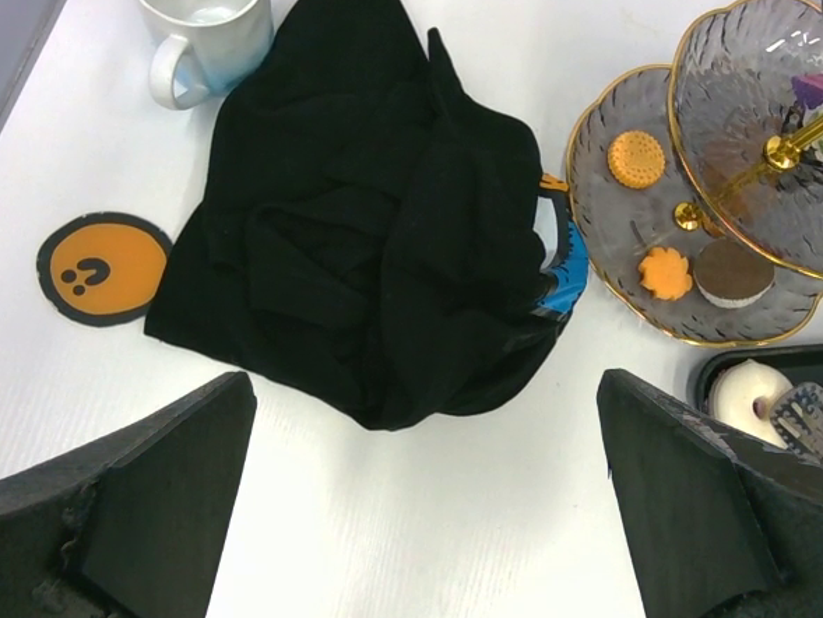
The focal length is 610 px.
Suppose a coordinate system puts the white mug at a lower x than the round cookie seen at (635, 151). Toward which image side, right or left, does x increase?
right
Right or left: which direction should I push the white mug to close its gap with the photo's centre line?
right
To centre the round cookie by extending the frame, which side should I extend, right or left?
right
